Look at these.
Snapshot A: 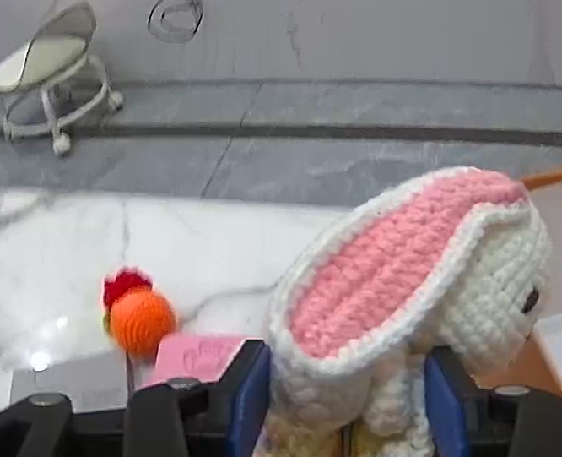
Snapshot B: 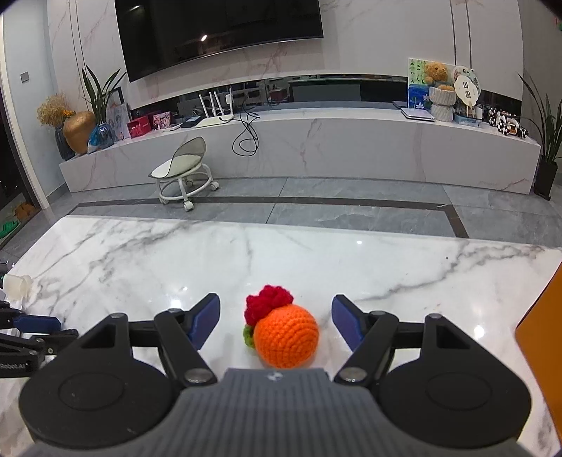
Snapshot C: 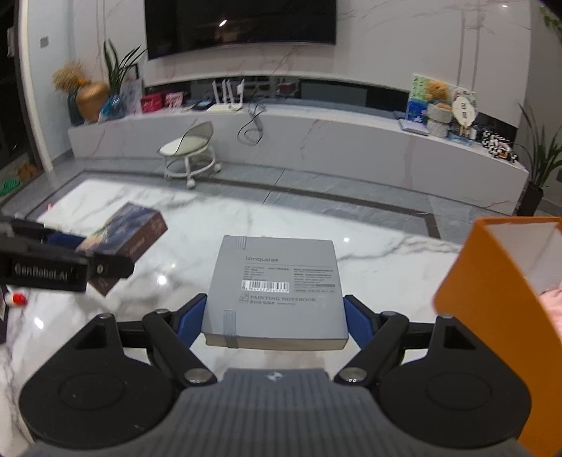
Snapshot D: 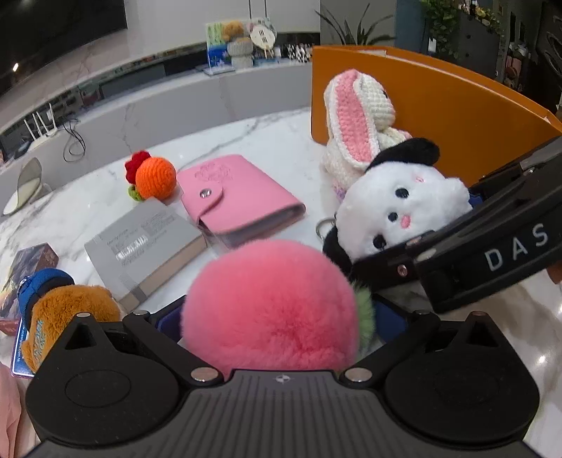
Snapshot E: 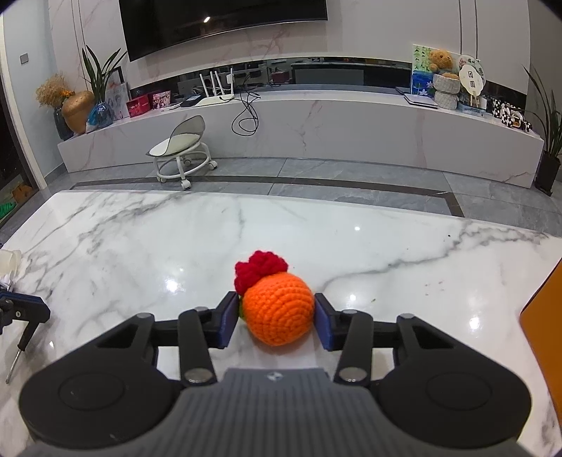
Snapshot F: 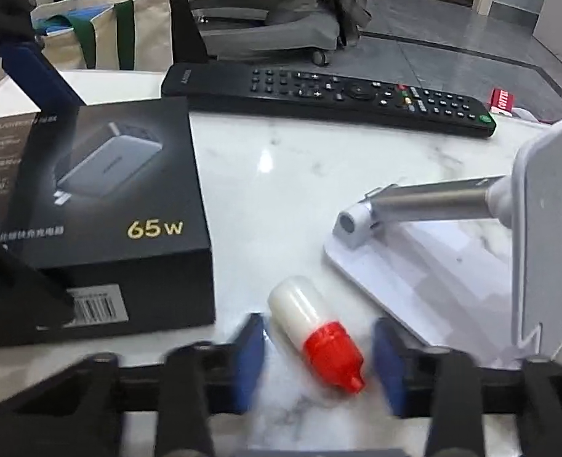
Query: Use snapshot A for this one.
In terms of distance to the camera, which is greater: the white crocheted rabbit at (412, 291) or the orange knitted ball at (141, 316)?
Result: The orange knitted ball.
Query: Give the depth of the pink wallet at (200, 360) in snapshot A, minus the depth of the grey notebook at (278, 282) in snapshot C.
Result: 22.9cm.
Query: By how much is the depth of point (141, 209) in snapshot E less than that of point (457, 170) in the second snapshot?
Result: 75.3cm.
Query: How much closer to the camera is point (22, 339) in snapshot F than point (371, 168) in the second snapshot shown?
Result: 103.7cm.
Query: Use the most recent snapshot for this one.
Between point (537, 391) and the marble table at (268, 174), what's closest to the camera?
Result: Point (537, 391).
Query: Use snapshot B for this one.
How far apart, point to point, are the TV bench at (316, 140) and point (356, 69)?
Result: 47.8cm.
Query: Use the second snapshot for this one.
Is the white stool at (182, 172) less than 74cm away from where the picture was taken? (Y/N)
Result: N.
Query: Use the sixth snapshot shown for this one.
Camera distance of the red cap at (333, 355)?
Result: 15.6cm.
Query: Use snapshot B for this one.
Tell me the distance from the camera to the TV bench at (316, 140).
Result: 118.2cm.
